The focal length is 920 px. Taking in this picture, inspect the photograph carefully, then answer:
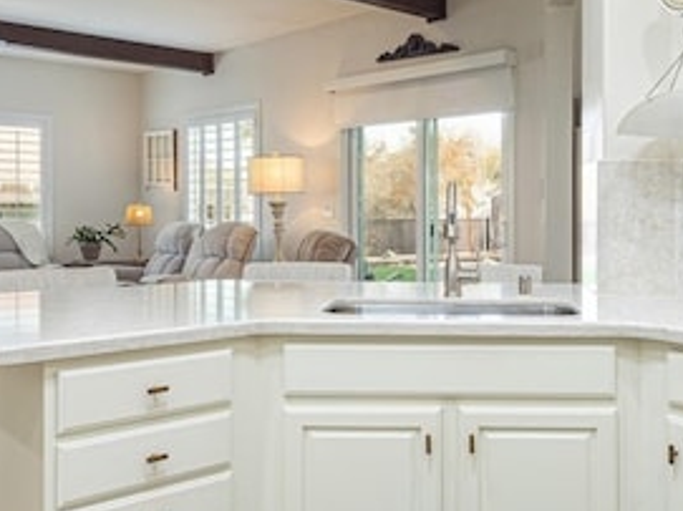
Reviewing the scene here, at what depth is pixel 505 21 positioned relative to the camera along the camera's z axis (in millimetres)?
6207

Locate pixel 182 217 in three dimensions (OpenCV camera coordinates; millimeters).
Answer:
(-1668, -390, 10378)

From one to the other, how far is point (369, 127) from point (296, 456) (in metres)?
5.41

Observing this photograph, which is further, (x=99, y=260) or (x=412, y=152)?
(x=99, y=260)

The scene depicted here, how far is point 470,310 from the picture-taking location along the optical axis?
2.79m

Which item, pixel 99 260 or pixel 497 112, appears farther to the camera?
pixel 99 260

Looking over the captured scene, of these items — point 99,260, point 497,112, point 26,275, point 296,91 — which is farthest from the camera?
point 99,260

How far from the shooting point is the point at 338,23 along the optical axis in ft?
26.2

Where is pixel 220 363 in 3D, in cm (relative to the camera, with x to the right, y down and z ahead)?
(-29, 27, 230)

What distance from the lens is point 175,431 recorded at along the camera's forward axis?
2214 mm

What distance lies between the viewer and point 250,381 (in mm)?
2381

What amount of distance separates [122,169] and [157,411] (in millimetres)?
9294

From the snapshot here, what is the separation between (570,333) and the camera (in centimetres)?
225

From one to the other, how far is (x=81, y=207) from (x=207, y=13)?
12.5ft

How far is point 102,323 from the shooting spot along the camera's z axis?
2.27 m

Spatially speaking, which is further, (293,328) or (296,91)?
(296,91)

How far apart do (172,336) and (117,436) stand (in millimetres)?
252

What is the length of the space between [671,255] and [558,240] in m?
2.78

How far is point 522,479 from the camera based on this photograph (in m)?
2.29

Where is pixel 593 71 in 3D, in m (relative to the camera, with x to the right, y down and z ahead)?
(0.88, -0.64, 3.19)

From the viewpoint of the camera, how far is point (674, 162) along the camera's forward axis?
2.87 metres

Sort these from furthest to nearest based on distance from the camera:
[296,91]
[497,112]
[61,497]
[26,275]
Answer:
[296,91], [497,112], [26,275], [61,497]

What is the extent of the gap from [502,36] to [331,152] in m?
2.17
